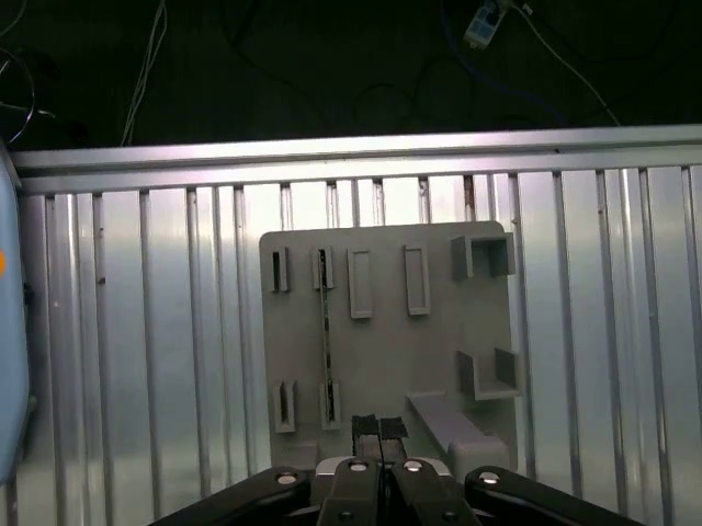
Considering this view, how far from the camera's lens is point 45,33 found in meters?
1.209

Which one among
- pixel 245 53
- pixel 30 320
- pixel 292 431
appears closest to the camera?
pixel 292 431

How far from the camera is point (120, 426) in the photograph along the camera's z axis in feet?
1.181

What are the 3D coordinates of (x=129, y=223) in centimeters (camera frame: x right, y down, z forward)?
(-18.8, -3.9, 36.6)

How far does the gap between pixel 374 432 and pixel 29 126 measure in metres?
1.450

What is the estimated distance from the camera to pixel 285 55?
3.973 ft

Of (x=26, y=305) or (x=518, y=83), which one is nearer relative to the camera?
(x=26, y=305)

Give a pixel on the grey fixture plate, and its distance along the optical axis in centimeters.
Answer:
[439, 330], 36.4 centimeters

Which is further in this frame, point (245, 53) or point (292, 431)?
point (245, 53)

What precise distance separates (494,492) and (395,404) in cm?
26.1

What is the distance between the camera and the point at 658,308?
38.1 centimetres

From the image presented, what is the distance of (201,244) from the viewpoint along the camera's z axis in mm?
368

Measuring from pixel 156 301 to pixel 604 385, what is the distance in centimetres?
39.4

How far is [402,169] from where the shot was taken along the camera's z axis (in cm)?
37.6

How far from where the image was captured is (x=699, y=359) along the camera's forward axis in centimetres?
38.0

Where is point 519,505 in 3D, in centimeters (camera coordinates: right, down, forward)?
(4.0, 5.7, 10.3)

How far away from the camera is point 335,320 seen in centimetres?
36.2

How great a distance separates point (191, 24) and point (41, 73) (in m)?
0.442
